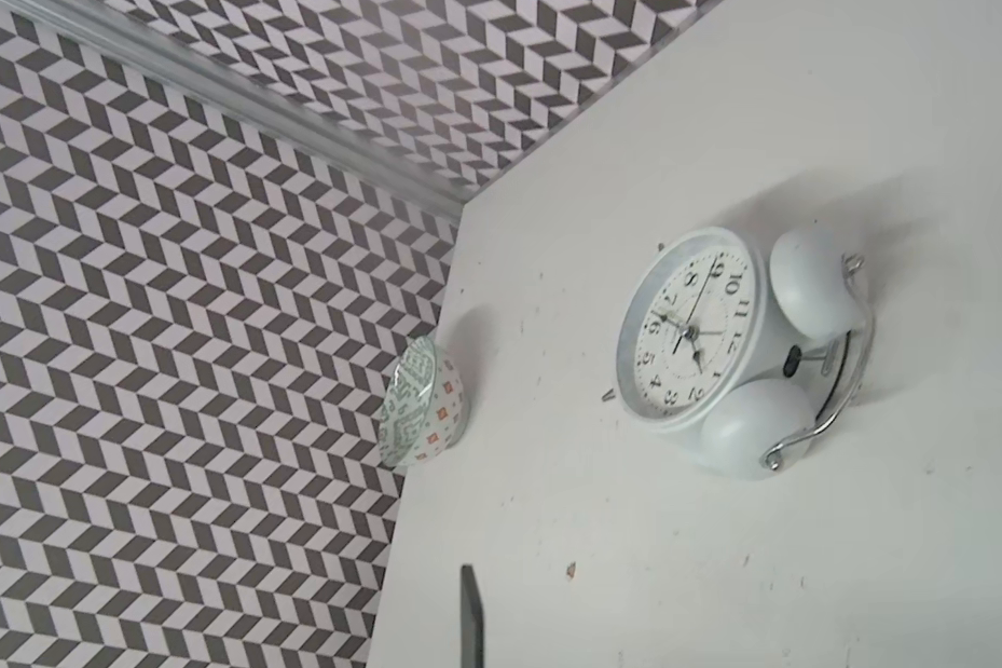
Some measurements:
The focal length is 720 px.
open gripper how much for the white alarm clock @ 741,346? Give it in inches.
4.5 in or so.
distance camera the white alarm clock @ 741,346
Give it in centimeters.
It's about 31.6 cm away.
